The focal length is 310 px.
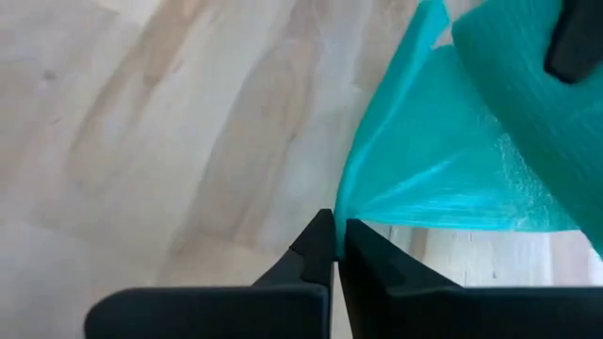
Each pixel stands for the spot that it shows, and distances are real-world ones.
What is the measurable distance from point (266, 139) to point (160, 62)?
0.05 metres

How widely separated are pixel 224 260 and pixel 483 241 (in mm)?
122

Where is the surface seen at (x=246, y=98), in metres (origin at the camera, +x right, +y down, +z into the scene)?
(-0.025, -0.029, 0.123)

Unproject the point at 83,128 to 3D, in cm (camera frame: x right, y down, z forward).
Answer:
(-7.5, -1.4, 10.1)

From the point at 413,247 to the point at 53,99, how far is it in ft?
0.48

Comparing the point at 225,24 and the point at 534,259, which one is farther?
the point at 534,259

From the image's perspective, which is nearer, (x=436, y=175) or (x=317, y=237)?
(x=317, y=237)

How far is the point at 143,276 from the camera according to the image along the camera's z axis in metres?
0.10

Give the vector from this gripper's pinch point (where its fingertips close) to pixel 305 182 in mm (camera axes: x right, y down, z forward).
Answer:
(-11, -14, 12)

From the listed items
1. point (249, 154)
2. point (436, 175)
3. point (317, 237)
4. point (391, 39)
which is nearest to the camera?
point (317, 237)

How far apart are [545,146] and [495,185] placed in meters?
0.03

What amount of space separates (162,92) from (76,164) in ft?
0.12

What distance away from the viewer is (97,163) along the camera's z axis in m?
0.10

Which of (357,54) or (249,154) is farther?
(357,54)

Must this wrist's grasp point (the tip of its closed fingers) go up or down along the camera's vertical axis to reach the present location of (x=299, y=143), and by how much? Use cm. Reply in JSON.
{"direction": "up", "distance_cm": 2.9}

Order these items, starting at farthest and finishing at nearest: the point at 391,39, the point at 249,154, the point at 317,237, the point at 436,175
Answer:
the point at 391,39 → the point at 436,175 → the point at 249,154 → the point at 317,237

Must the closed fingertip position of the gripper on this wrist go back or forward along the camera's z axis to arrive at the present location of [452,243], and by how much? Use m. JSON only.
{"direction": "forward", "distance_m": 0.031}

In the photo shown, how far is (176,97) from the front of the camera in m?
0.11

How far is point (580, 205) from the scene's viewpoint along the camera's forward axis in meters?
0.12

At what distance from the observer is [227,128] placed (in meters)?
0.12

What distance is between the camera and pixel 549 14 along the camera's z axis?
0.409 feet

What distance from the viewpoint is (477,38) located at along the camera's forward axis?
137mm

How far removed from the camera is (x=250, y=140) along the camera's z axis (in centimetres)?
11.9

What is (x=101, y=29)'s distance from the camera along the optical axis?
111 mm

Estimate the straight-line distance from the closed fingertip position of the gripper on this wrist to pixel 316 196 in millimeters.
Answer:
16

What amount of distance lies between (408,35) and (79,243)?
0.17m

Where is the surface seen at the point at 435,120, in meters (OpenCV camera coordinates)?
(0.062, -0.024, 0.148)
